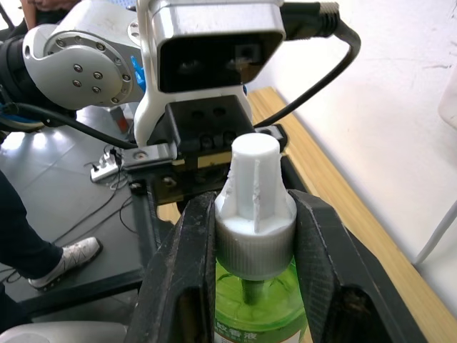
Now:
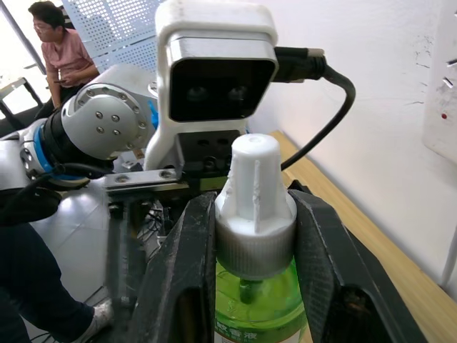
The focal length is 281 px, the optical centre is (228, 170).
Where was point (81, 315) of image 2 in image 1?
[48, 254]
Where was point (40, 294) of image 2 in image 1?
[3, 230]
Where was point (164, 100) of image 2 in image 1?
moved
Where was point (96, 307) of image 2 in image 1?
[64, 248]
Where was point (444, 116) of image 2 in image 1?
out of view
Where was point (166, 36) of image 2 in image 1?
moved
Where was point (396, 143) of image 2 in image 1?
[402, 113]
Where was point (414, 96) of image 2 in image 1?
[438, 59]
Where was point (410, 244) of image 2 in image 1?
[392, 221]
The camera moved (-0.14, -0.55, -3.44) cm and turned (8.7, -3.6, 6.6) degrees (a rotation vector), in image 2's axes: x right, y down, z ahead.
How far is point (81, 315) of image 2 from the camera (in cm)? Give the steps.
Same point in image 1: (48, 254)
Lens distortion: small
Corrected for the turn = (48, 254) rotated by (-8.7, 3.6, -6.6) degrees = (75, 319)
Disparity in x = 75 − 81 = -6 px, too small to triangulate
Depth by eye ≈ 93.2 cm
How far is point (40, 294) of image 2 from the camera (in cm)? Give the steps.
Same point in image 1: (3, 230)
Lens distortion: small
Corrected for the turn = (3, 230) rotated by (-8.7, 3.6, -6.6) degrees = (31, 298)
Disparity in x = 31 − 40 = -9 px, too small to triangulate
Depth by eye ≈ 81.8 cm
